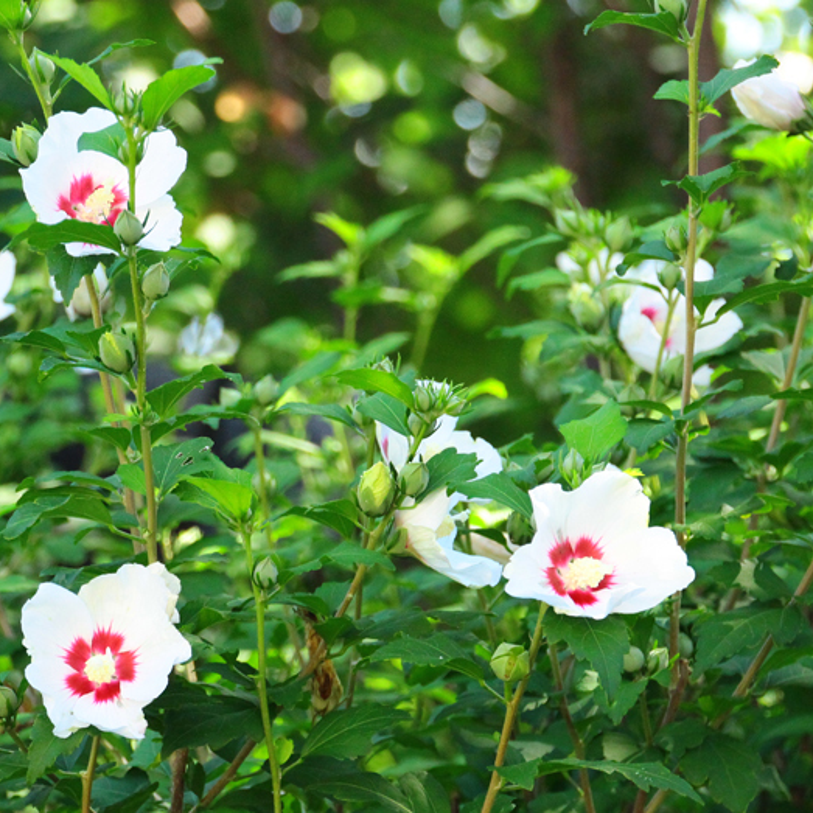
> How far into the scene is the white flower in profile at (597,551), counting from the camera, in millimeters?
1034 mm.
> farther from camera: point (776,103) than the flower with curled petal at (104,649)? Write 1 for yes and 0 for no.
1
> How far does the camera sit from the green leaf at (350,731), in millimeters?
1067 mm.
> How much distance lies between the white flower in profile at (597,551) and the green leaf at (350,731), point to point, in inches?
6.7 in.
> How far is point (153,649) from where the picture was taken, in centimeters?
103.5 cm.
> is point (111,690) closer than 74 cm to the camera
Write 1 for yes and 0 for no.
0
